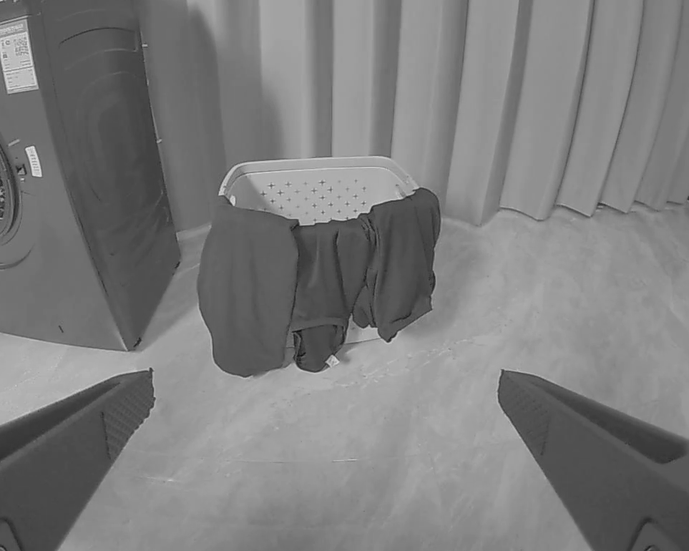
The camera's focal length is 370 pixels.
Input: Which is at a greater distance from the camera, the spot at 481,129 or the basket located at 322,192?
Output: The spot at 481,129.
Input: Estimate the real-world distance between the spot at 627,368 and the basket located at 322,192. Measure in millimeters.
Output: ~842 mm.
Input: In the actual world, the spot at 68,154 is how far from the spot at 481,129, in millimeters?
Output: ~1076 mm.
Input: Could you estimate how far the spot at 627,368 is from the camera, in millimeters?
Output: ~770 mm.
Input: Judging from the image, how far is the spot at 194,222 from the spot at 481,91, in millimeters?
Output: ~1010 mm.
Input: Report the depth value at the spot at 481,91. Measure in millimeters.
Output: ~984 mm.
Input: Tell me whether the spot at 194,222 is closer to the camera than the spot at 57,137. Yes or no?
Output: No.
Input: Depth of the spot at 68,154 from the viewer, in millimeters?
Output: ~499 mm.
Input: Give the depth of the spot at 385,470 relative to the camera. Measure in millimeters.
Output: ~634 mm.
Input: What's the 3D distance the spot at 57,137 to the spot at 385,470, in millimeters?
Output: ~779 mm.
